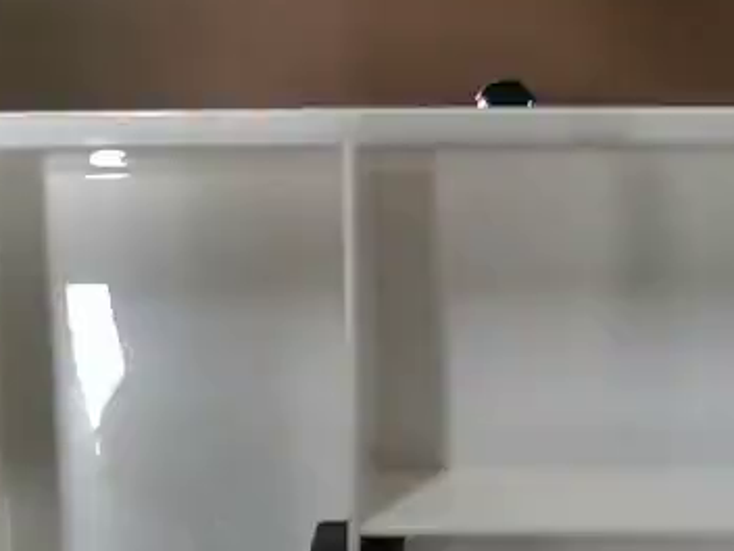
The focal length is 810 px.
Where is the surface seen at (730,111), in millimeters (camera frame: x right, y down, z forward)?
(65, -29, 141)

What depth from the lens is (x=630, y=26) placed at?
327 millimetres

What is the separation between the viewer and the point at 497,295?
0.169 meters

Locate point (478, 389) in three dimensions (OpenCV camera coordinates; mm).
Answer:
(24, 24, 170)

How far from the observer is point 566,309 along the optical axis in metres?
0.169

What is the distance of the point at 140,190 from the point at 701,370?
4.84 inches

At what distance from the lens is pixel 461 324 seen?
0.170m

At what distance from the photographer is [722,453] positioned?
0.168 meters

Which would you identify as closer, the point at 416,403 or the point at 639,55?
the point at 416,403

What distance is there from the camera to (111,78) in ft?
1.068

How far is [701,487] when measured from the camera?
6.48 inches

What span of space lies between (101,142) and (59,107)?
19.2 centimetres

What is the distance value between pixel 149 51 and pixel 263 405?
0.666 feet

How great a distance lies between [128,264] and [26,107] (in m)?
0.186

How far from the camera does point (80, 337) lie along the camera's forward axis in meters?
0.173

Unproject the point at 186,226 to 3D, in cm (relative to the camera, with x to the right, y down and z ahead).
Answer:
(-3.7, -1.0, 16.9)

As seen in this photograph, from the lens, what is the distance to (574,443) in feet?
0.557

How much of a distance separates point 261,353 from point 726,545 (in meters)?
0.108

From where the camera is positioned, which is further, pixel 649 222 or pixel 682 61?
pixel 682 61

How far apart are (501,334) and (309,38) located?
0.644 feet

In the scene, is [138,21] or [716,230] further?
[138,21]
